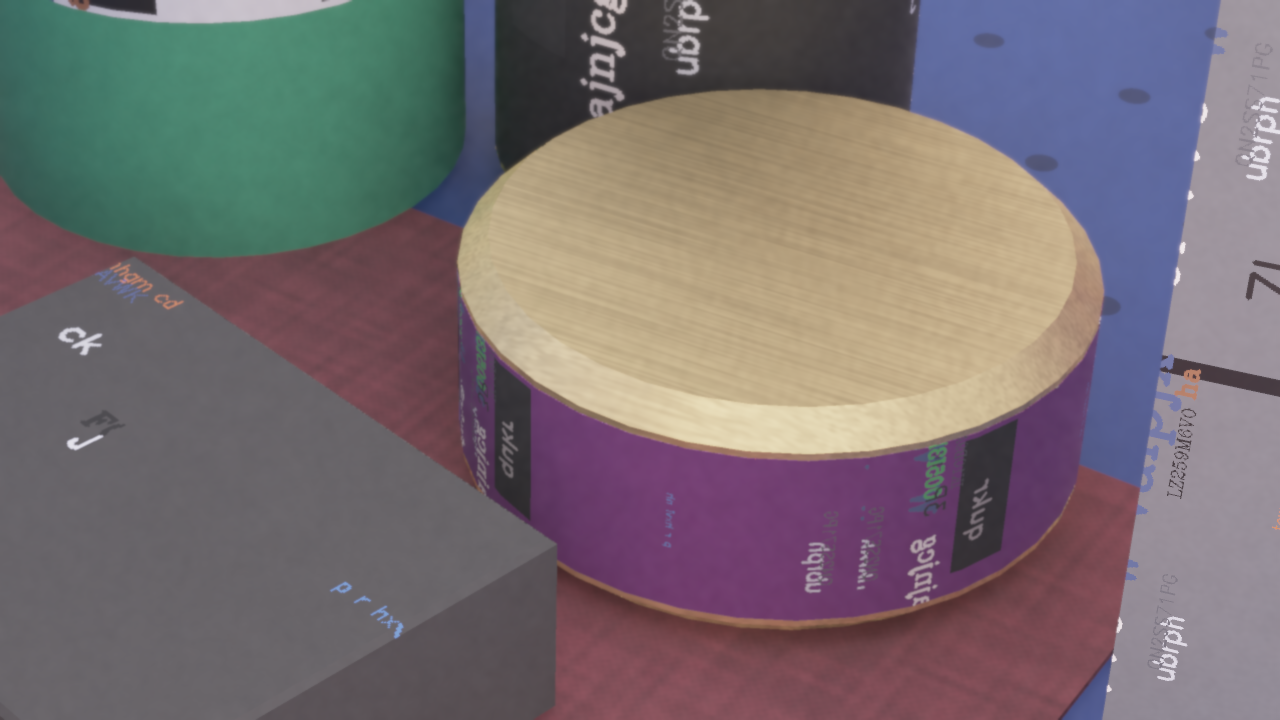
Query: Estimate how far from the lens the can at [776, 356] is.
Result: around 13.3 inches
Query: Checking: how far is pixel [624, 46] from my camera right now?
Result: around 15.7 inches
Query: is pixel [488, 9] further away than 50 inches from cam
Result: no
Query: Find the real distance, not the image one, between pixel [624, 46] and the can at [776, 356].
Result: around 3.1 inches
